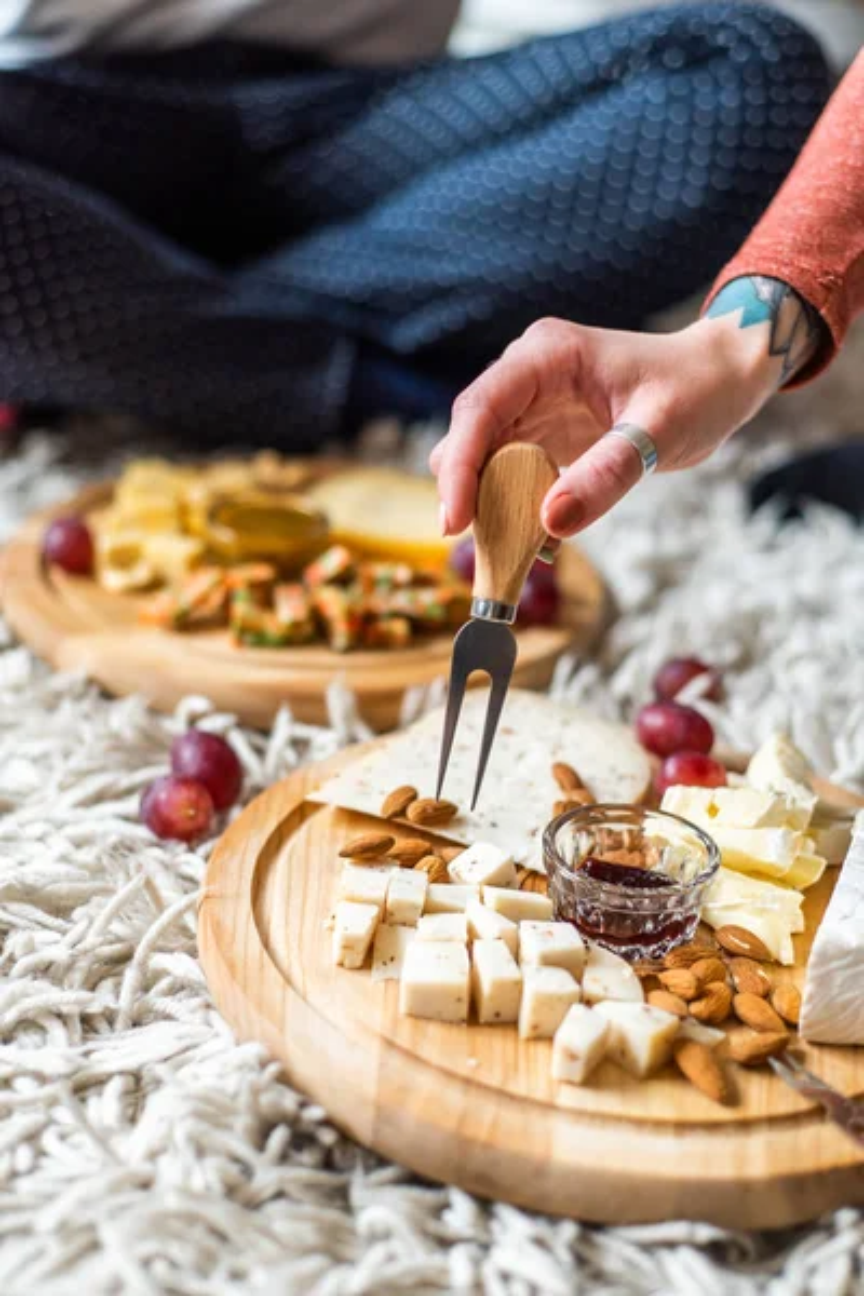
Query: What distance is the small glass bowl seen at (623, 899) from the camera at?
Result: About 71.8 cm.
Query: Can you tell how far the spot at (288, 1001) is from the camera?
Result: About 69.5 cm.
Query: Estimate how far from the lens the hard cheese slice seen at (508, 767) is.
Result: About 82.3 cm.
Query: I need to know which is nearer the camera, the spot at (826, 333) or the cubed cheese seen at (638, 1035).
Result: The cubed cheese seen at (638, 1035).
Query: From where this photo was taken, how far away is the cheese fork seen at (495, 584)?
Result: About 73.9 cm.
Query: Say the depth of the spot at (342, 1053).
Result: About 67.7 cm.
